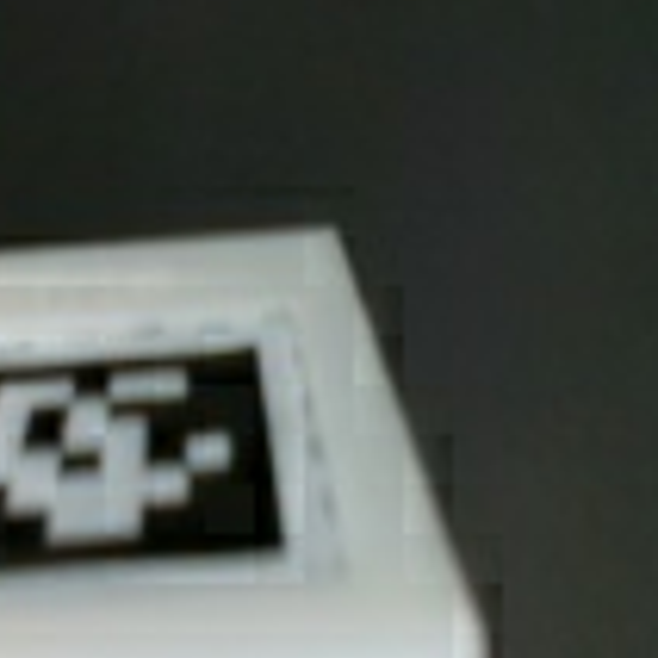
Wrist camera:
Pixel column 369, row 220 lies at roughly six inches from the camera.
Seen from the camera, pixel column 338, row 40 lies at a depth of six inches.
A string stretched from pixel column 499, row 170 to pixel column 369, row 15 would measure one inch.
